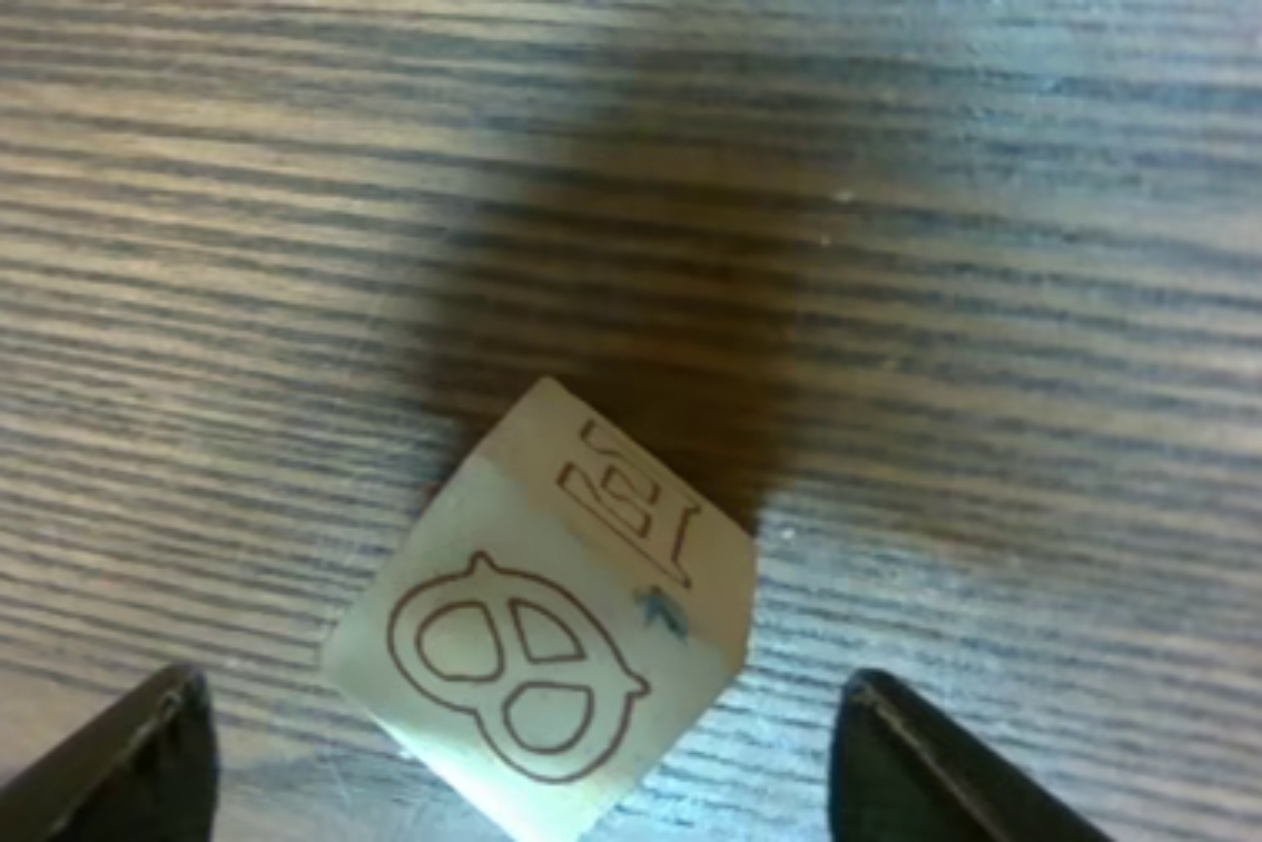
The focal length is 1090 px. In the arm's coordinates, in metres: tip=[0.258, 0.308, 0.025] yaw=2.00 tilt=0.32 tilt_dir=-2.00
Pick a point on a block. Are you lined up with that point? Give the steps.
Block: pixel (539, 646)
Going straight down, the gripper lands at: (515, 727)
Gap right in the image: about 0.002 m
Gap up in the image: about 0.007 m
Image right, in the arm's axes = (cos(yaw), sin(yaw)) = (cos(2.00), sin(2.00)) = (-0.416, 0.909)
Image up, in the arm's axes = (-sin(yaw), cos(yaw)) = (-0.909, -0.416)
Move = gap right * image right + gap up * image up = 0.002 * (-0.416, 0.909) + 0.007 * (-0.909, -0.416) = (-0.007, -0.001) m
Goal = tip + move = (0.258, 0.308) + (-0.007, -0.001) = (0.251, 0.307) m
Distance to move = sqrt((-0.007)^2 + (-0.001)^2) = 0.007 m
Lined up (within 0.02 m)? 0.007 < 0.02, so yes
